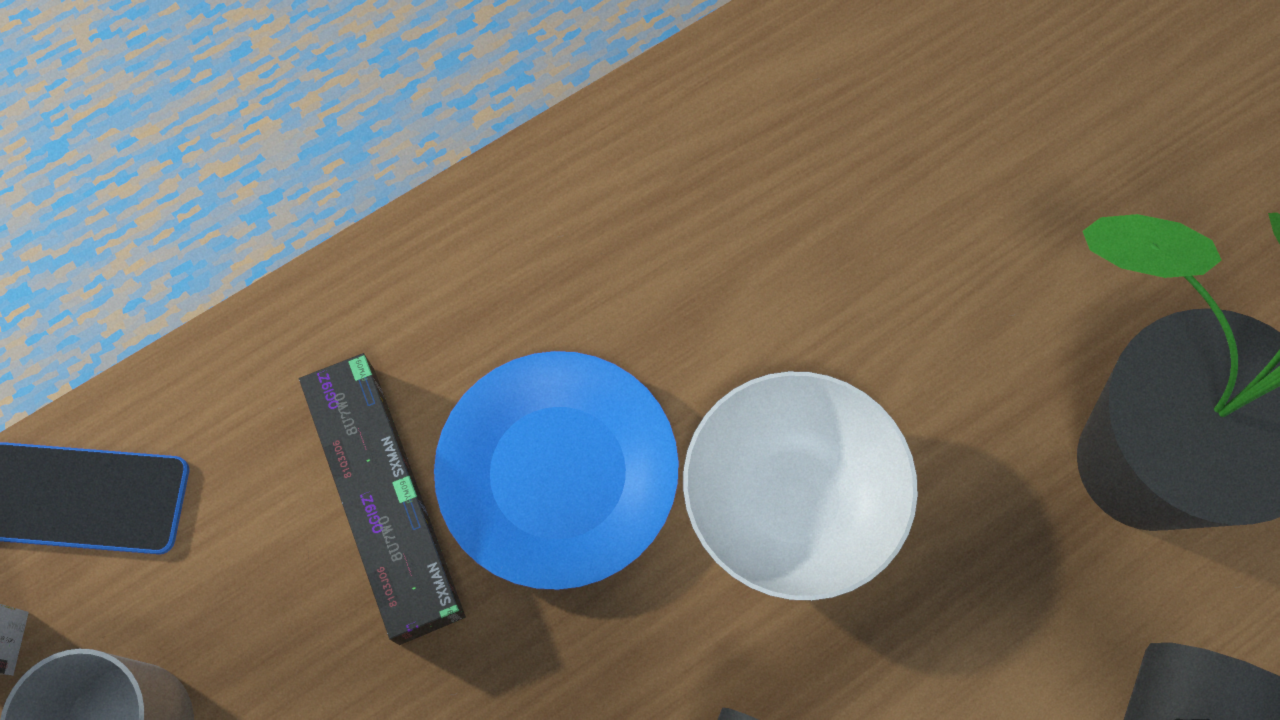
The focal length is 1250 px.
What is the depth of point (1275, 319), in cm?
95.7
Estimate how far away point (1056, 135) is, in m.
1.010
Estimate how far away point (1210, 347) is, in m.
0.813
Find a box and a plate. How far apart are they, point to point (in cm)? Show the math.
Box: at (381, 500), depth ≈ 87.6 cm
Plate: at (556, 470), depth ≈ 91.8 cm
Difference across the image ≈ 12.1 cm
Depth difference = 91.8 − 87.6 = 4.2 cm
Total distance = √(difference across the image² + depth difference²) = √(12.1² + 4.2²) = 12.8 cm
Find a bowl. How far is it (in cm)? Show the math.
Position in the image: (800, 485)
Edges: (683, 486), (916, 486)
Span in the image = 916 − 683 = 233 px
Real span ≈ 16.2 cm
Depth = focal length × real span ÷ span in the image = 1250 × 16.2 ÷ 233 = 86.9 cm
